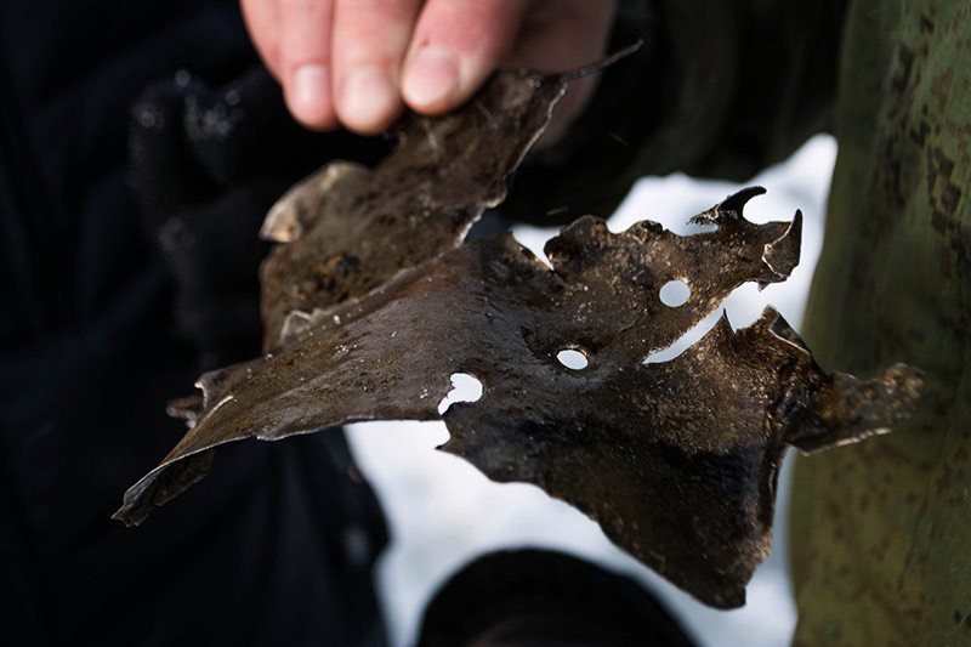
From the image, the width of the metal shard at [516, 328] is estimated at 8.5 cm.
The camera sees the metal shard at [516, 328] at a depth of 28.2 cm.
